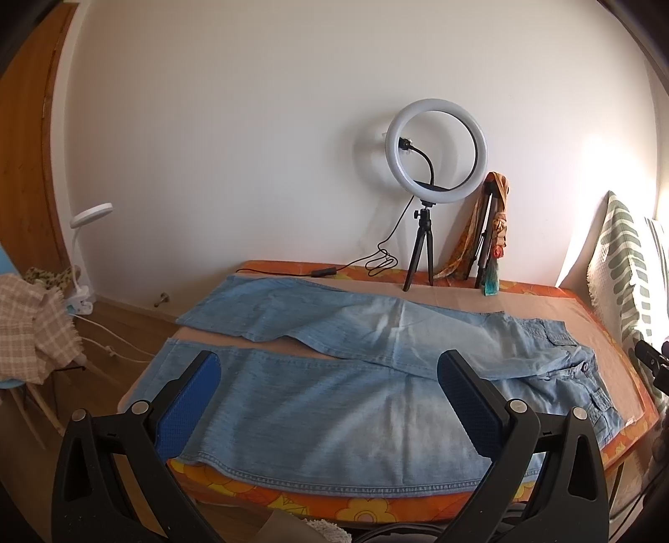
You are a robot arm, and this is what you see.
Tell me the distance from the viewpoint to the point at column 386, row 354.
42.7 cm
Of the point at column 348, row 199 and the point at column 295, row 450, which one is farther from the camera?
The point at column 348, row 199
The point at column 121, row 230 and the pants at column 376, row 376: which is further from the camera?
The point at column 121, row 230
